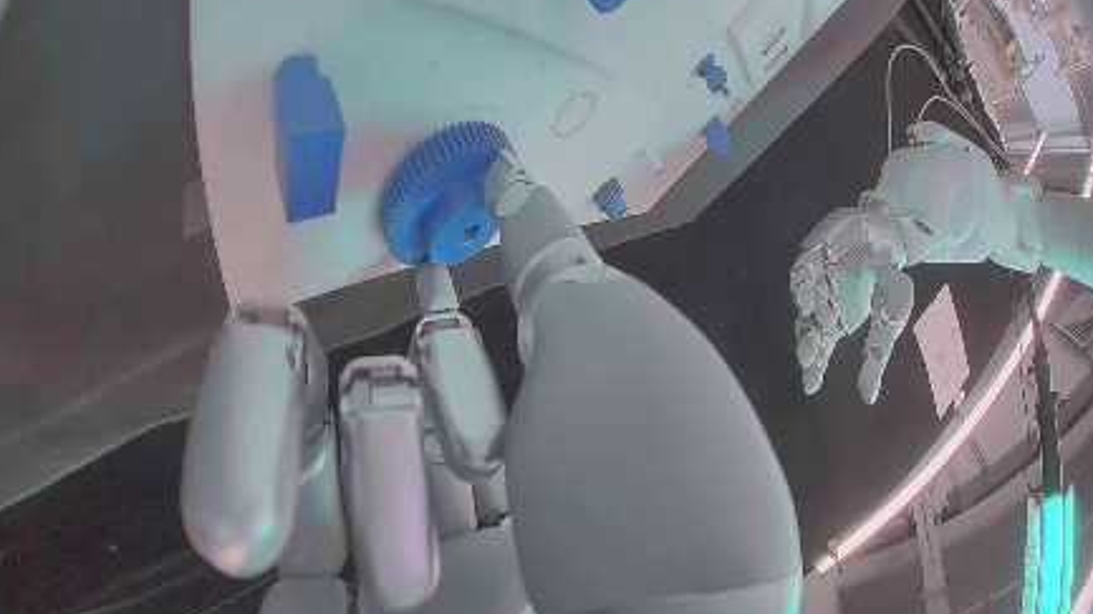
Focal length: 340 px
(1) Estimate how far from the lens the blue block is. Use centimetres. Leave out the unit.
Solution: 5.5
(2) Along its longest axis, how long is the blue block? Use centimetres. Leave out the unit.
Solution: 3.1
